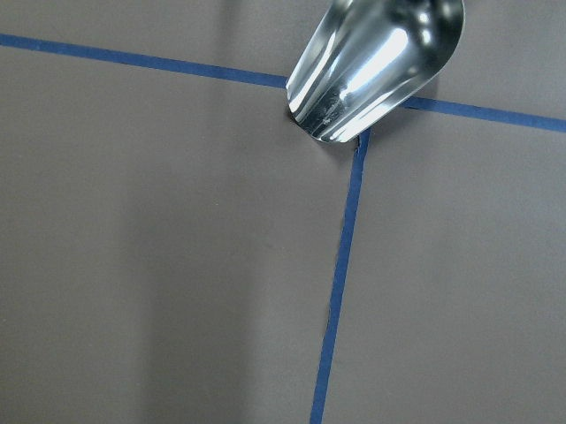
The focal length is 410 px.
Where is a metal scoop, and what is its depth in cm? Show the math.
Location: (374, 50)
Edges: (294, 71), (439, 71)
Size in the image = 439 − 294 = 145 px
Real size ≈ 11.3 cm
Distance from the camera = focal length × real size / size in the image = 410 × 11.3 / 145 = 32.0 cm
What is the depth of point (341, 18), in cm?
32.1
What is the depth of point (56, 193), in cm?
35.5
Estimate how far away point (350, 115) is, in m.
0.329
